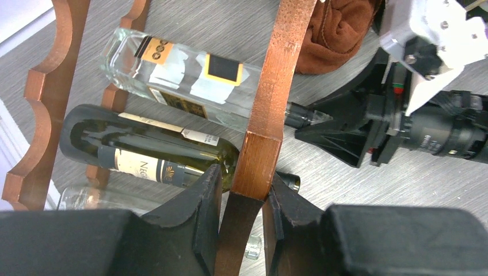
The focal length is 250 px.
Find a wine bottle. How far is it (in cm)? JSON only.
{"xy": [122, 142], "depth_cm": 28.8}
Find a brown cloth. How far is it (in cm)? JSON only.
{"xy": [341, 20], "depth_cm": 32.3}
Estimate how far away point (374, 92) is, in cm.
24.3
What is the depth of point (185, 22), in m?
0.36
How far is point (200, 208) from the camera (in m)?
0.09
